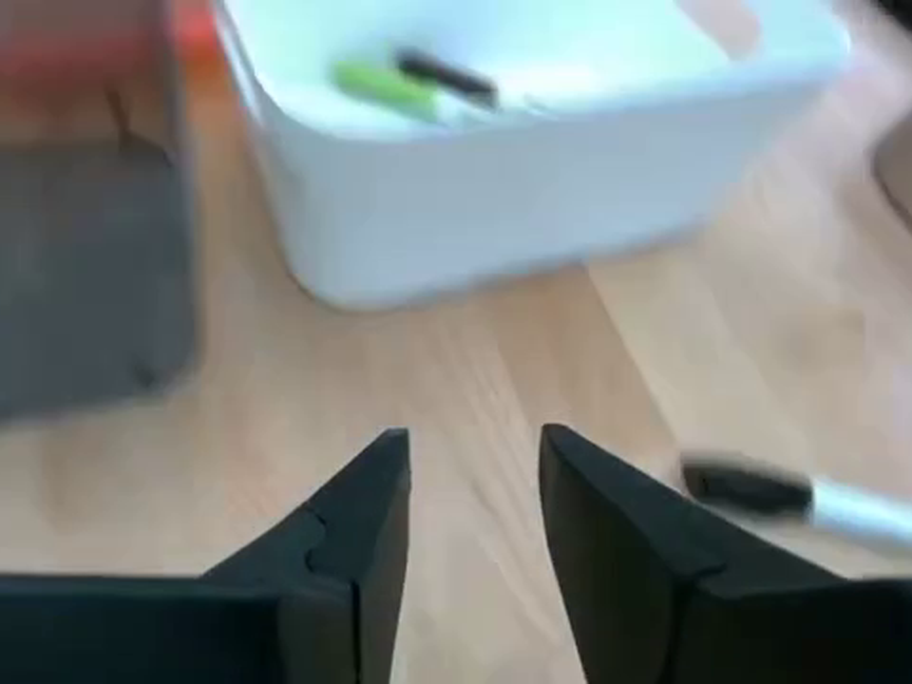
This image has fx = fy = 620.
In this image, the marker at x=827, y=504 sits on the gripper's right.
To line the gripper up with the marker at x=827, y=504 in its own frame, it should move 11.8cm to the right and 5.7cm down.
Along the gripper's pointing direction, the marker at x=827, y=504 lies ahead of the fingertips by 6.4cm.
